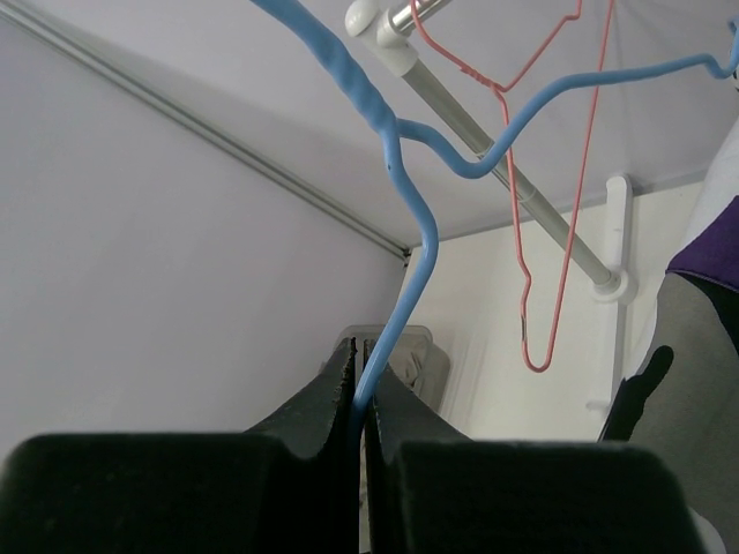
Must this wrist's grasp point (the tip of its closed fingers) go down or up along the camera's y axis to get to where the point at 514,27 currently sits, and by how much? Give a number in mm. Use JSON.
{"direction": "up", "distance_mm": 314}

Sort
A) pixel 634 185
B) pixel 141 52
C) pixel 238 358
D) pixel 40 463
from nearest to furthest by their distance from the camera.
pixel 40 463 < pixel 634 185 < pixel 141 52 < pixel 238 358

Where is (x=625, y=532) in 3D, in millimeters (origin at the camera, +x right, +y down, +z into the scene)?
(17, 17, 30)

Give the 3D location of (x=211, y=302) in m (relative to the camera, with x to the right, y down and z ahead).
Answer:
(-0.306, 0.043, 0.879)

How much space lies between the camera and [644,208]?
65.3 cm

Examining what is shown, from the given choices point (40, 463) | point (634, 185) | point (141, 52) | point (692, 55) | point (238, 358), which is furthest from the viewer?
point (238, 358)

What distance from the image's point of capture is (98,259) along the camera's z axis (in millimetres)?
777

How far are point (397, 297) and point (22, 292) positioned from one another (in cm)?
72.9

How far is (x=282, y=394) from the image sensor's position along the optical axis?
0.943 m

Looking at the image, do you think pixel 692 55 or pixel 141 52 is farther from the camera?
pixel 141 52

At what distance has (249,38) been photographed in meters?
0.654

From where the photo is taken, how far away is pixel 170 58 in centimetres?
74.8

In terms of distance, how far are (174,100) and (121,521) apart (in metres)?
0.967

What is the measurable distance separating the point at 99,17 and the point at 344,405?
0.870 metres

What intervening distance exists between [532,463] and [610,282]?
65.0 centimetres

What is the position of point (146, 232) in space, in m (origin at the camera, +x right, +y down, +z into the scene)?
(-0.409, -0.089, 0.824)

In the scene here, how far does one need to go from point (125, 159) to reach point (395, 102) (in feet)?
1.653

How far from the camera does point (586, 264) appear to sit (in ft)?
1.875

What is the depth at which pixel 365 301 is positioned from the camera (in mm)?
1089

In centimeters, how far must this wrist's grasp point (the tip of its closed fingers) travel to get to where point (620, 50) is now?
53.6

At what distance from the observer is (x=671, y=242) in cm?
60.1

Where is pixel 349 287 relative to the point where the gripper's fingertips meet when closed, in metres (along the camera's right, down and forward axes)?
(-0.043, -0.004, 0.917)

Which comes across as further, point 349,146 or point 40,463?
point 349,146

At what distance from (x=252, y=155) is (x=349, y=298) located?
38.1 centimetres

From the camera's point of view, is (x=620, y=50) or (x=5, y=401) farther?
(x=5, y=401)

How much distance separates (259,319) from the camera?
3.057ft

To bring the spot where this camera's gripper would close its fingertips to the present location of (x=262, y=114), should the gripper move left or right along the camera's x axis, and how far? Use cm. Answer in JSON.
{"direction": "left", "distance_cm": 19.0}
